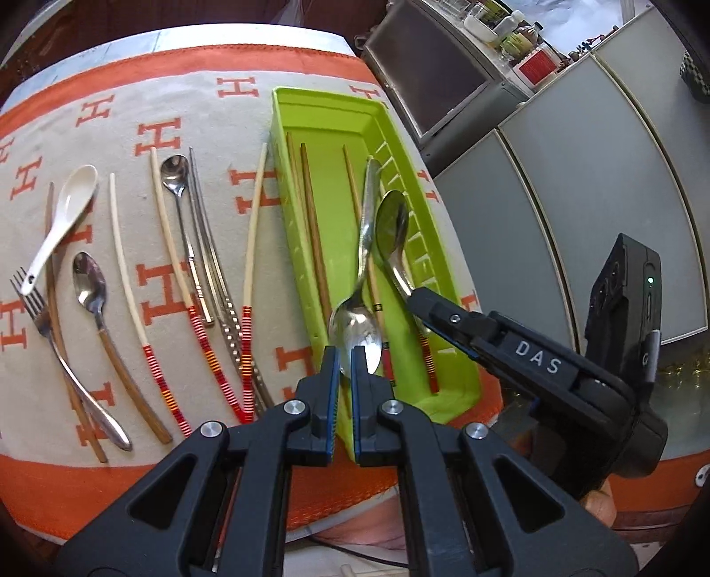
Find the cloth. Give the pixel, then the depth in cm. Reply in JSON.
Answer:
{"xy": [213, 133], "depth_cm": 20.7}

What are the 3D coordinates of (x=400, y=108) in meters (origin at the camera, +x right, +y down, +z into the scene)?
(0.162, -0.527, 0.717)

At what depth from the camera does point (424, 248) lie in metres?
0.225

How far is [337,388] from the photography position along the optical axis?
0.288 feet

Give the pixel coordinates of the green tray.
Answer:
(284, 186)

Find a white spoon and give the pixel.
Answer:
(66,213)

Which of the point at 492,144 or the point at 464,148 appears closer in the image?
the point at 492,144

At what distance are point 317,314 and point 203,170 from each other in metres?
0.159

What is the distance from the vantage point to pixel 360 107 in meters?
0.242

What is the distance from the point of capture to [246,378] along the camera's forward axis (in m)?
0.161

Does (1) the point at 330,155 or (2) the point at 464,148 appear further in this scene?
(2) the point at 464,148

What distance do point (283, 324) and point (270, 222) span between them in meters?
0.081

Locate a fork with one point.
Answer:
(40, 319)

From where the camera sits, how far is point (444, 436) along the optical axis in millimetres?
64

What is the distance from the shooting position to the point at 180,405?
0.474 feet

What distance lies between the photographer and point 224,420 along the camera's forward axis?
0.154 meters

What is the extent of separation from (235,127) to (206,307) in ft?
0.573

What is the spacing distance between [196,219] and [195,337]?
8.9 centimetres

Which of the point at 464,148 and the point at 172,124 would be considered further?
the point at 464,148

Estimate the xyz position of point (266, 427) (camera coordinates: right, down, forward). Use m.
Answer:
(-0.022, 0.040, 0.063)

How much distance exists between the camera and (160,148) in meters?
0.182
